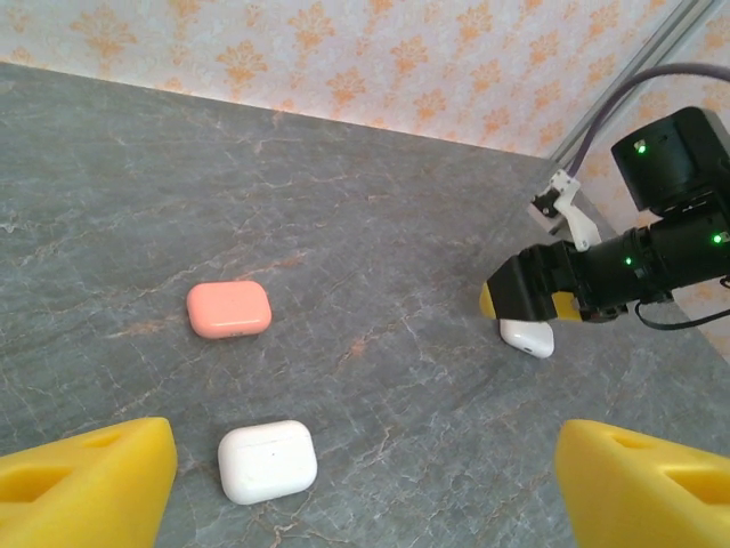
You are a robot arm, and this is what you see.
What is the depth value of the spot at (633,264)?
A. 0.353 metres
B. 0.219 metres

A. 0.353 metres

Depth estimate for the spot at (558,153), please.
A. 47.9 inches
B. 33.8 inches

B. 33.8 inches

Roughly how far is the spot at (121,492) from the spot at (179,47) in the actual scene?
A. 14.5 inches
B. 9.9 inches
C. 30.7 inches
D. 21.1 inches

D. 21.1 inches

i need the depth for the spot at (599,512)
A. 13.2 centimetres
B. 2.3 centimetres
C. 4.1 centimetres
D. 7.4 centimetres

D. 7.4 centimetres

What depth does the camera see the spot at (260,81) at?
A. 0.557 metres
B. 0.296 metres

A. 0.557 metres

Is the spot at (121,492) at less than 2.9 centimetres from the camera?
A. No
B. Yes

A. No

